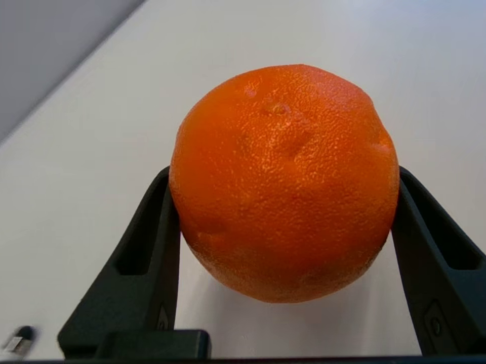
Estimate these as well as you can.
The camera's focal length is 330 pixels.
How much is the width of the orange? Tell me briefly.
Answer:
Roughly 6.4 centimetres.
